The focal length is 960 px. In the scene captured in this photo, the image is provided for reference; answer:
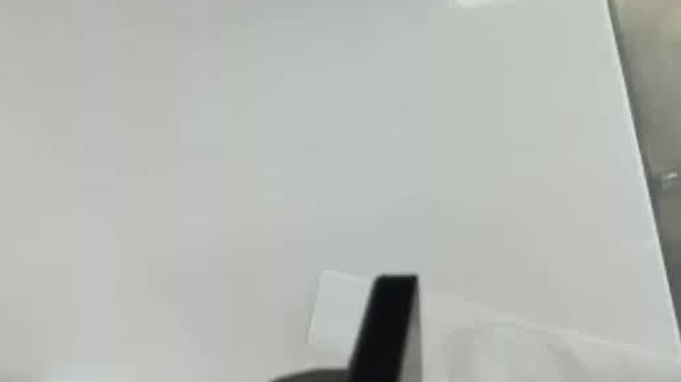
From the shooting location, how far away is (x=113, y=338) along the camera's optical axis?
24.90 inches

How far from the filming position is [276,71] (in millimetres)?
547

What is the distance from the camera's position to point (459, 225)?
551 mm

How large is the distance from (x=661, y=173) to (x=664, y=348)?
17.9 cm

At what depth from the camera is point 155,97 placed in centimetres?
57.0

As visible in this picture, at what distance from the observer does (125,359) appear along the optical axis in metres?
0.636

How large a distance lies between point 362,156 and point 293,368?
146 mm

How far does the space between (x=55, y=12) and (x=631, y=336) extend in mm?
374

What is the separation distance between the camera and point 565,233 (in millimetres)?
537

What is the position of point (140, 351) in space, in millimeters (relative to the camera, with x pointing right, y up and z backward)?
(-122, -100, -631)

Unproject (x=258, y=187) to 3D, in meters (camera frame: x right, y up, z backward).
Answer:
(-0.046, 0.002, -0.574)

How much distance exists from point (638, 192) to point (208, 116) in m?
0.246

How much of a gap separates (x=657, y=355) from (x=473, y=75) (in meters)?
0.199

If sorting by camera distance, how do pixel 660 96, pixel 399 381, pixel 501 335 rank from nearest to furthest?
pixel 399 381
pixel 501 335
pixel 660 96

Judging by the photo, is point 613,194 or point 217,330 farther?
point 217,330

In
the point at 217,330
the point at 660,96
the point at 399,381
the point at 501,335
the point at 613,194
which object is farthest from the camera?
the point at 660,96

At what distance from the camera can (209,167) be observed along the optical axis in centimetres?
57.7

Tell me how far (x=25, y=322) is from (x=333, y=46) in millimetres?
272

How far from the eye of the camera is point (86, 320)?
24.91 inches

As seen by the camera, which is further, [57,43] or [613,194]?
[57,43]

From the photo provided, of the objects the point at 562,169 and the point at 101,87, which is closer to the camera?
the point at 562,169

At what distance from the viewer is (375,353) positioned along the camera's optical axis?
0.132m

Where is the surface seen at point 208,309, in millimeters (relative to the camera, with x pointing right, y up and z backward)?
(-78, -72, -609)
